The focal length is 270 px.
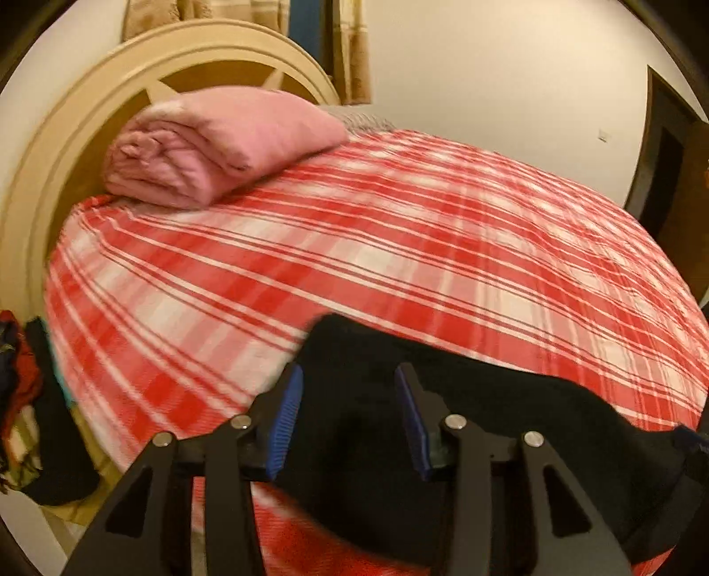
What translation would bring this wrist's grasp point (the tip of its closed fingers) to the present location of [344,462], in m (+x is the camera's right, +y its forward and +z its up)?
(-0.001, 0.007, -0.058)

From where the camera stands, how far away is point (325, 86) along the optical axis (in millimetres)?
1178

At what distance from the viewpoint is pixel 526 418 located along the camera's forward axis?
14.3 cm

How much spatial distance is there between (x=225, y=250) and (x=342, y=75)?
5.396 feet

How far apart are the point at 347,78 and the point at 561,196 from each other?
1404 millimetres

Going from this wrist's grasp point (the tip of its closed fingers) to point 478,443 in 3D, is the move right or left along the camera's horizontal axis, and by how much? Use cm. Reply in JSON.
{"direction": "right", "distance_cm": 3.8}

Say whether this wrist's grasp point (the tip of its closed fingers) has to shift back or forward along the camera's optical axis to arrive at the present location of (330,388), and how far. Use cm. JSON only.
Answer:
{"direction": "forward", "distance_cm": 4.0}

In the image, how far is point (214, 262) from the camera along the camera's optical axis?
284 mm

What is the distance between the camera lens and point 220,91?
0.374 m

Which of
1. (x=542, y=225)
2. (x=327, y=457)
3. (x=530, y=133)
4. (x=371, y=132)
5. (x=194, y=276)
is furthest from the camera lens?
(x=530, y=133)

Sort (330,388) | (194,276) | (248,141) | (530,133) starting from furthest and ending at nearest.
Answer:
(530,133)
(248,141)
(194,276)
(330,388)

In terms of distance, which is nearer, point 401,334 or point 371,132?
point 401,334

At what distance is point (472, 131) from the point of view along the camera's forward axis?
146.7 cm

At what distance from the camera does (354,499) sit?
123mm

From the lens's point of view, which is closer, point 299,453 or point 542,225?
point 299,453

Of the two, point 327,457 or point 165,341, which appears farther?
point 165,341

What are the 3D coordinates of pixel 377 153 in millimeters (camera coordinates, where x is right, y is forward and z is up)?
(86, 674, 416)

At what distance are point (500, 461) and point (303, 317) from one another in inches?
7.56

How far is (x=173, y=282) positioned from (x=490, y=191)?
0.633 metres

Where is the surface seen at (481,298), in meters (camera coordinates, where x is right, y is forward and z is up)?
(0.137, 0.253, 0.003)

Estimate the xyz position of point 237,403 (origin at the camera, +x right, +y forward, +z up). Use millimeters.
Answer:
(-80, 177, -74)

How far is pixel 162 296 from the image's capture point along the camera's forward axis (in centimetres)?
24.8

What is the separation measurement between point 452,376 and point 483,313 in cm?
9.6

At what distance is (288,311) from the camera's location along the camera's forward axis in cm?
23.5

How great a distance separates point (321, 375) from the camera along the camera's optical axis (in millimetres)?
177

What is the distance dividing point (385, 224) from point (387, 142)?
2.260 feet

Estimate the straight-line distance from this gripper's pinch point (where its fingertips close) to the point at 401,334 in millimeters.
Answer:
99
